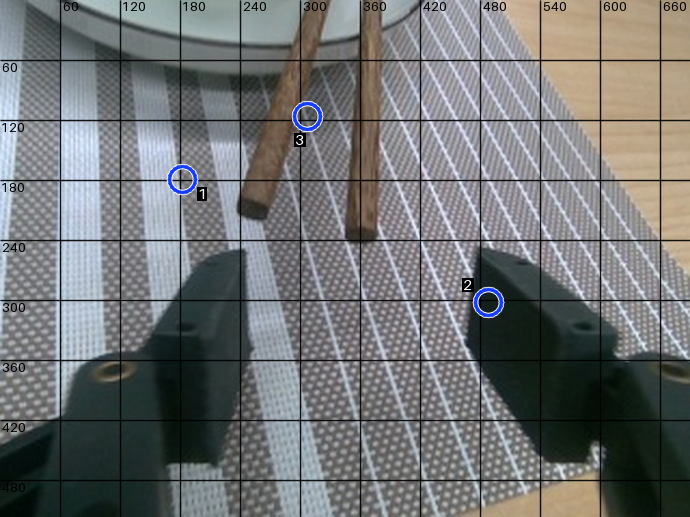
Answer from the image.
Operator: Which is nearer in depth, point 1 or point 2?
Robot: point 2
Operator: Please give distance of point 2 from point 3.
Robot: 0.107 m
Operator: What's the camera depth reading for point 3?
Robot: 0.170 m
